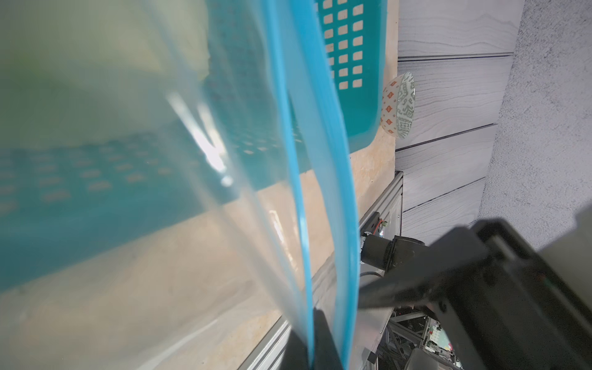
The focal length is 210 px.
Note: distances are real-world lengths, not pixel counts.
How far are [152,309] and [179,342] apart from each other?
4.6 centimetres

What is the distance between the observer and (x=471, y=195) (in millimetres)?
572

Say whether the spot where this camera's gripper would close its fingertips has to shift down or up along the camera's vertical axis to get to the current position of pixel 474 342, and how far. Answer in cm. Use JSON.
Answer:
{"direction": "down", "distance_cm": 2.8}

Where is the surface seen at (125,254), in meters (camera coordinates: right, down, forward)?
(-0.126, 0.038, 0.146)

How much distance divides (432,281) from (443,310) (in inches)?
1.83

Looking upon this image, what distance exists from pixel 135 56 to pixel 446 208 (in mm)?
740

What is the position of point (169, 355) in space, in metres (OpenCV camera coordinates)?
(-0.119, 0.131, 0.182)

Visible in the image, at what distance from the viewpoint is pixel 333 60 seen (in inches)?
7.56

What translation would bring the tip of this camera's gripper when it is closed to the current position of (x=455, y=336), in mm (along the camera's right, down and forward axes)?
(95, 32, 34)

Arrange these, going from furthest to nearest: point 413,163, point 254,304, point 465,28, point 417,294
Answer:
point 413,163 → point 465,28 → point 254,304 → point 417,294

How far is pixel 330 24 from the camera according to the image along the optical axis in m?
0.184

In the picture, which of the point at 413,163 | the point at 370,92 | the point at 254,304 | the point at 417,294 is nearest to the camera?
the point at 417,294

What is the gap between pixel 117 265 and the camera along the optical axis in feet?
0.470

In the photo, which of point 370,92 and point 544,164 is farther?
point 544,164

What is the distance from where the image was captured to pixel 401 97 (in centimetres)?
39.2

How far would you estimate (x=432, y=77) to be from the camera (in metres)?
0.482

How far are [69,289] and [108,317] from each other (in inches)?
1.23

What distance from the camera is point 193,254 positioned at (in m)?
0.184

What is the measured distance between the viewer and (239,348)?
247mm

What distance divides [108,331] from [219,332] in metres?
0.101

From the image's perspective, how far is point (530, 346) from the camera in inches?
3.67

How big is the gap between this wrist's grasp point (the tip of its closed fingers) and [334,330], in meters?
0.017

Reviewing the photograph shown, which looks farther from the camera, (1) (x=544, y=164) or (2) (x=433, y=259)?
(1) (x=544, y=164)

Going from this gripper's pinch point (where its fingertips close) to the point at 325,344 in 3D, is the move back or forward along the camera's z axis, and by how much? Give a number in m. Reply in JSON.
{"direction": "back", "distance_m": 0.026}

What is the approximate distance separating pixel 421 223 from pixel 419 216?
0.088ft

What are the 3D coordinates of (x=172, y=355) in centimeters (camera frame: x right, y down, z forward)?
(-11.8, 13.3, 18.4)
